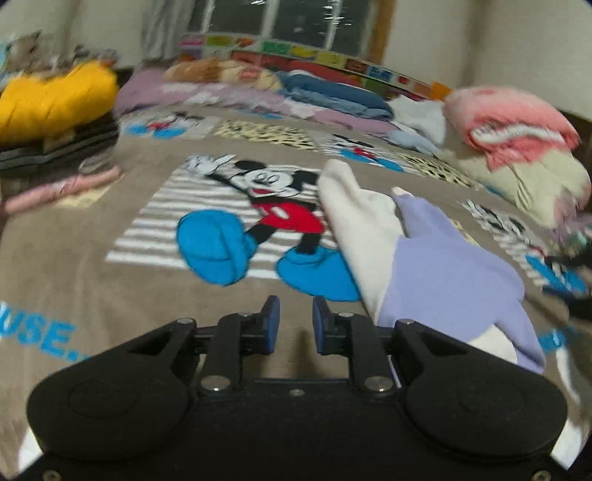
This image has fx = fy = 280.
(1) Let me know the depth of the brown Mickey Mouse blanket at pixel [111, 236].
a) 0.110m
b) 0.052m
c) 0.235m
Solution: c
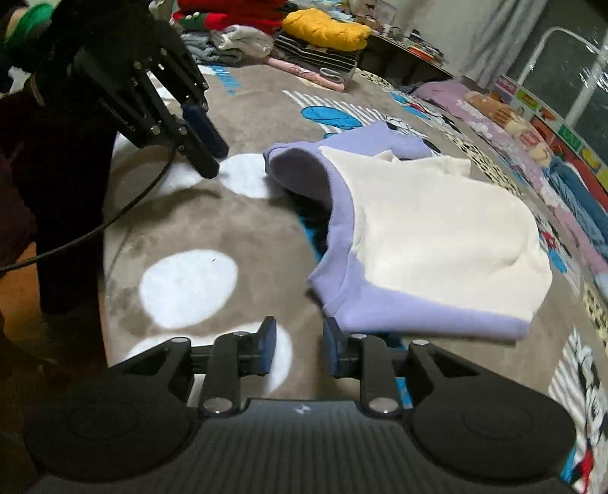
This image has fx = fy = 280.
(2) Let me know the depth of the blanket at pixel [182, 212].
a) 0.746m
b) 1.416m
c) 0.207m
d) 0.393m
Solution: c
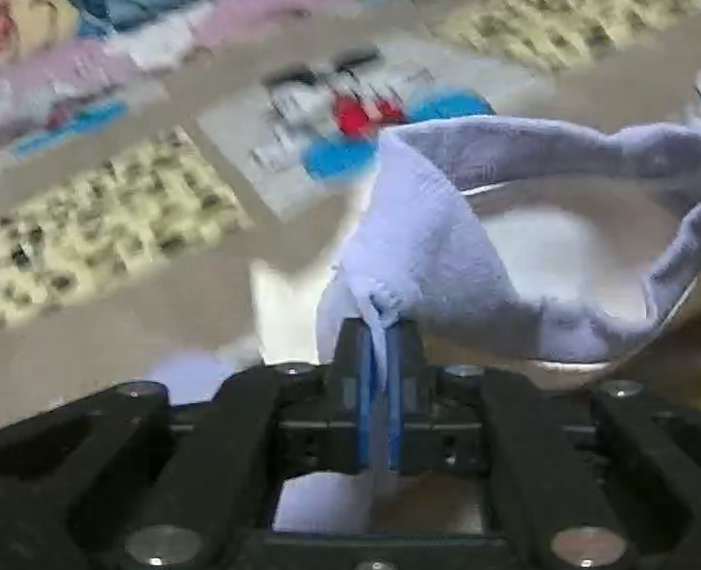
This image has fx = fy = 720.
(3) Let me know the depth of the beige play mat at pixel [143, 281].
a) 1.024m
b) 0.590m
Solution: b
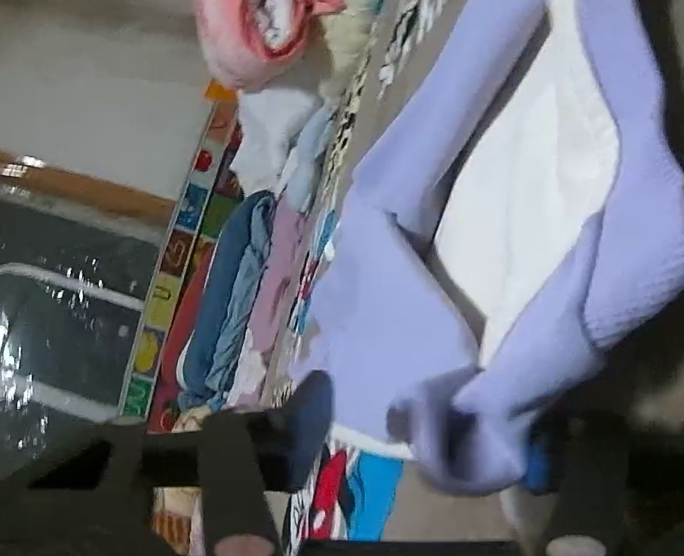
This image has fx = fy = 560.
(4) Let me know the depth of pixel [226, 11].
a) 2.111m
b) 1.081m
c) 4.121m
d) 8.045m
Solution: b
